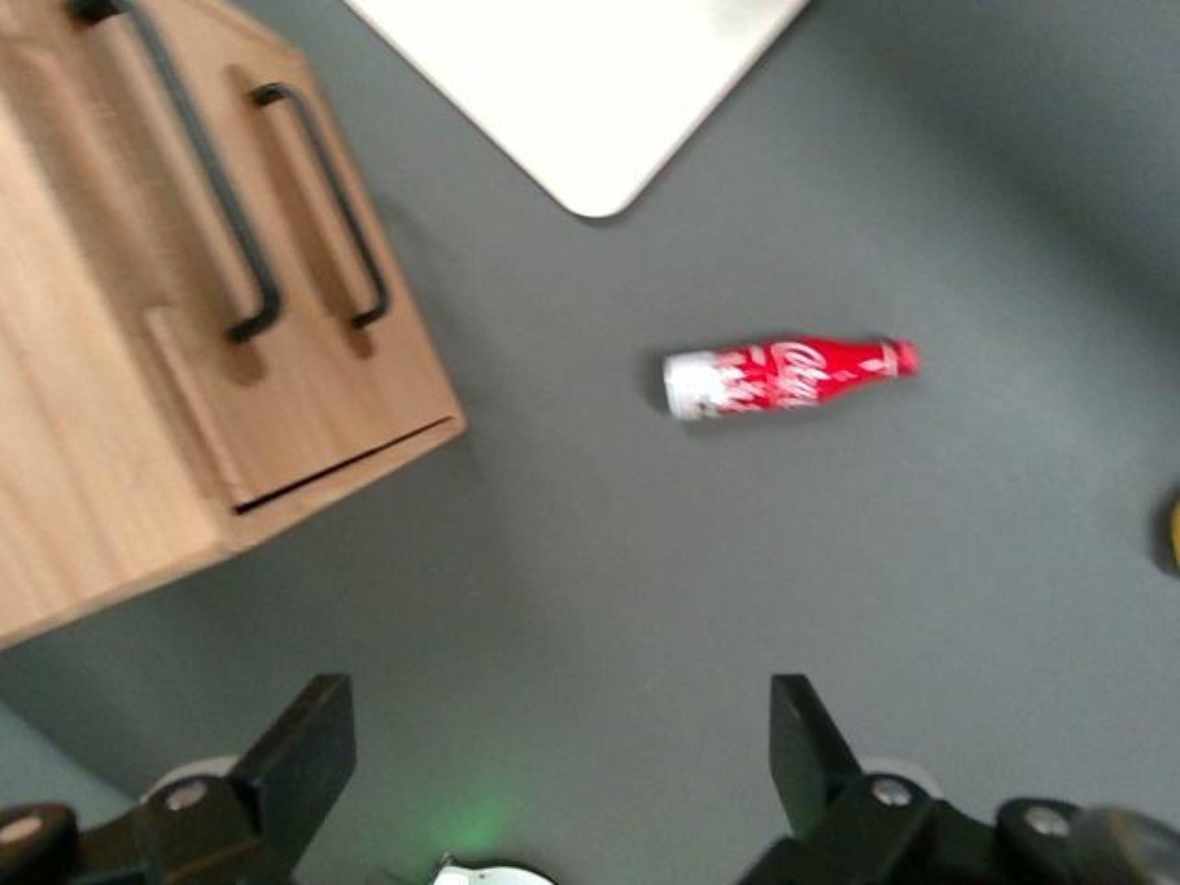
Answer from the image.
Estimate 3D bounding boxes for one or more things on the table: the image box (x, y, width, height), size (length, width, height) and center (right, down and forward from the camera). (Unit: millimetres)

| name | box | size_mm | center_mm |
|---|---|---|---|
| red coca-cola bottle | [664, 337, 256, 83] | [193, 51, 51] | [158, -57, 564] |

